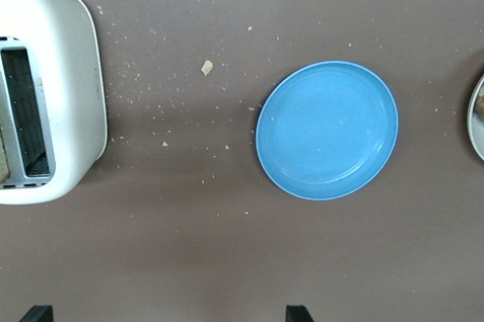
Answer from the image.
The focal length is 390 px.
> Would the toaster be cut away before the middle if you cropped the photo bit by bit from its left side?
Yes.
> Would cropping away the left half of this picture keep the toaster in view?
No.
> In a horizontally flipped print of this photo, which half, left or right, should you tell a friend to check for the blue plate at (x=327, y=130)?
Left.
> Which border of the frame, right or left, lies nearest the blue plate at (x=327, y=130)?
Right.
